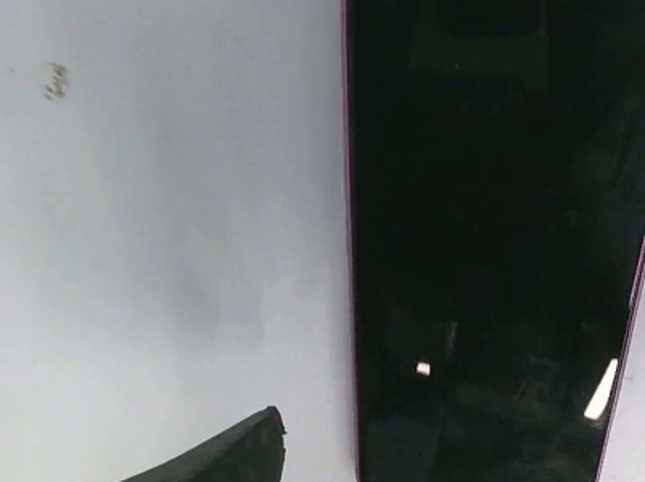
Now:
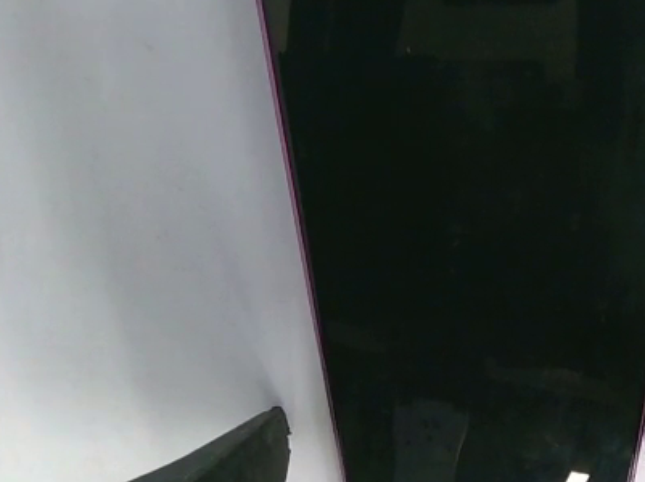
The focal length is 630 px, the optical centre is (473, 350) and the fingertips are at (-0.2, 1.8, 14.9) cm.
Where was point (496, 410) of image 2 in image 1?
[493, 375]
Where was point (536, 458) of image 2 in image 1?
[525, 422]
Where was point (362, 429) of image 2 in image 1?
[379, 390]
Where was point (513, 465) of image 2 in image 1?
[505, 427]
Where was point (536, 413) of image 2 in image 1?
[527, 381]
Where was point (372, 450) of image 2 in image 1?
[383, 408]
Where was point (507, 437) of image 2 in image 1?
[501, 401]
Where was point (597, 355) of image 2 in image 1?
[582, 333]
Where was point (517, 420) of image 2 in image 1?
[512, 385]
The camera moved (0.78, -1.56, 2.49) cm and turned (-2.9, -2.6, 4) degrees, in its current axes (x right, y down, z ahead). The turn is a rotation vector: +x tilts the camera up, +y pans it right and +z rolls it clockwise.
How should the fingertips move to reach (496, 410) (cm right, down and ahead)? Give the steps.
In image 1: (493, 375)
Lens distortion: small
Without the rotation = (493, 375) rotated by (2.9, 2.6, -4) degrees = (522, 341)
Shift in y = 341 - 410 = -69 px
Pixels from centre = 341 - 350 = -9 px
Depth = (focal length * move down - pixels from centre * move ahead) / shift = (630 * (-1.56) - (-9) * 2.49) / (-69) = (-982.8 - (-22.41)) / (-69) = -960.39 / (-69) = 13.9 cm
Right of the camera = (x - centre x) * depth / focal length = (496 - 473) * 13.9 / 630 = 0.5 cm
Down from the camera = (y - centre y) * depth / focal length = (410 - 350) * 13.9 / 630 = 1.3 cm
From the fingertips = (right, down, depth) - fingertips = (0.5, 1.3, 13.9) - (-0.2, 1.8, 14.9) = (0.7, -0.5, -1.0) cm
Between the fingers? maybe
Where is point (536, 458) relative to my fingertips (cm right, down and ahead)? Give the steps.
In image 1: (525, 422)
Lens distortion: small
Without the rotation = (525, 422) rotated by (2.9, 2.6, -4) degrees = (557, 385)
Shift in y = 385 - 458 = -73 px
Pixels from centre = 385 - 350 = 35 px
Depth = (focal length * move down - pixels from centre * move ahead) / shift = (630 * (-1.56) - 35 * 2.49) / (-73) = (-982.8 - 87.15) / (-73) = -1069.95 / (-73) = 14.7 cm
Right of the camera = (x - centre x) * depth / focal length = (536 - 473) * 14.7 / 630 = 1.5 cm
Down from the camera = (y - centre y) * depth / focal length = (458 - 350) * 14.7 / 630 = 2.5 cm
From the fingertips = (right, down, depth) - fingertips = (1.5, 2.5, 14.7) - (-0.2, 1.8, 14.9) = (1.7, 0.7, -0.2) cm
Between the fingers? yes
